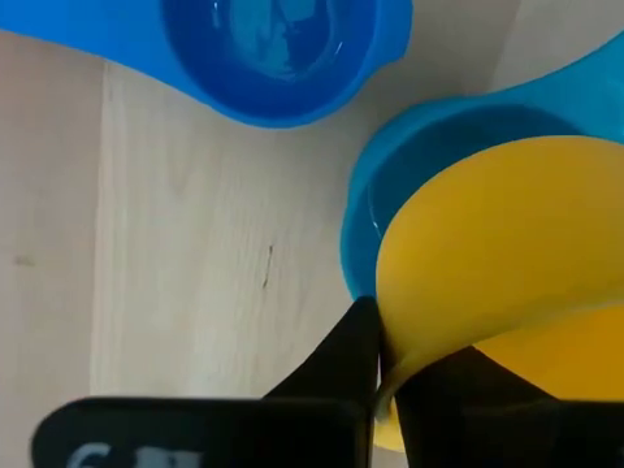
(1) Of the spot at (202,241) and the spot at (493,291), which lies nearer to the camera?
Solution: spot at (493,291)
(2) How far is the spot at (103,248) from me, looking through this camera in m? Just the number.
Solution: 0.18
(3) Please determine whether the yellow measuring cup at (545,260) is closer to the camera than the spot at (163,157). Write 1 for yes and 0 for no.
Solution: 1
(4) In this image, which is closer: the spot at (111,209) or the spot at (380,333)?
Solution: spot at (380,333)
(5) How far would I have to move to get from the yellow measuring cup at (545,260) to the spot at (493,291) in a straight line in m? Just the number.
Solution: 0.01
